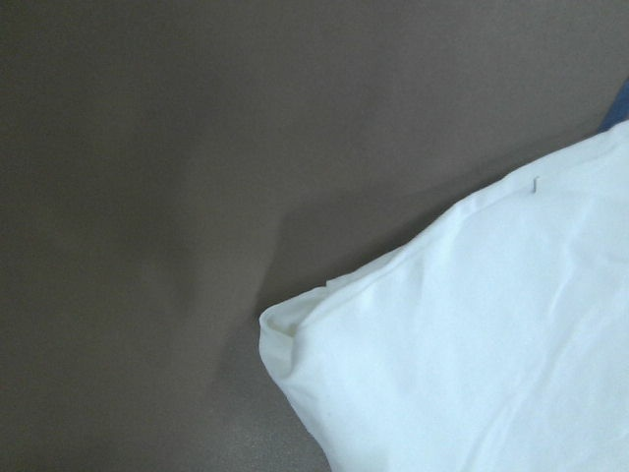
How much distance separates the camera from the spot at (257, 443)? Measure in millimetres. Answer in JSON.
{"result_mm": 191}

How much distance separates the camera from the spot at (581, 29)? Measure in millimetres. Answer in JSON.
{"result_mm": 183}

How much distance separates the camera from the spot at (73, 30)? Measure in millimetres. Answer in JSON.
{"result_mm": 154}

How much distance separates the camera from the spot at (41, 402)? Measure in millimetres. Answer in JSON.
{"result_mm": 173}

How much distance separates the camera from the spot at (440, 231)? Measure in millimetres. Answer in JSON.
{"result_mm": 184}

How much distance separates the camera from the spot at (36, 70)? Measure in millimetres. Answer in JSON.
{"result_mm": 154}

